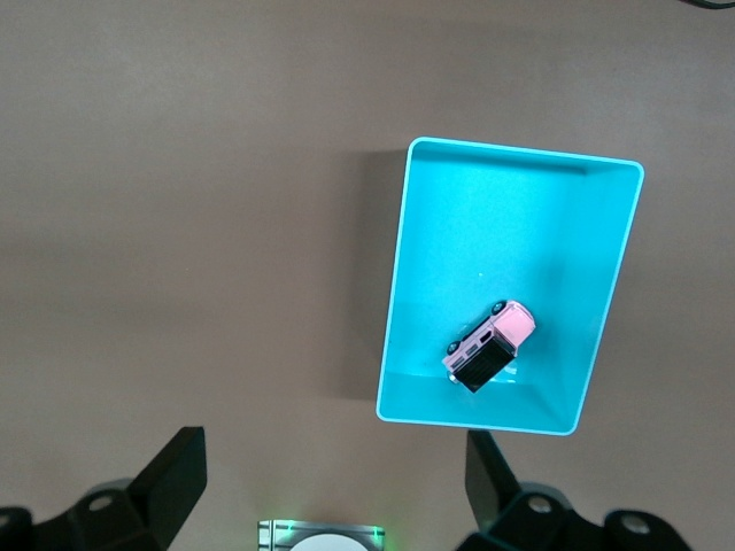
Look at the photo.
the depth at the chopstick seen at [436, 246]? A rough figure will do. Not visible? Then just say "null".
null
What distance separates the bin seen at [505, 230] from the camera? A rough figure will do. Not visible? Then just say "null".
552 mm
depth of the spot at pixel [137, 459]
A rough figure will do.
638 mm
distance the spot at pixel [432, 410] and the spot at pixel [248, 335]
A rough figure will do.
256 mm
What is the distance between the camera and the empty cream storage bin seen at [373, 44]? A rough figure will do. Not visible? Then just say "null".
null
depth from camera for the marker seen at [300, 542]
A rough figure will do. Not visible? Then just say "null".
null
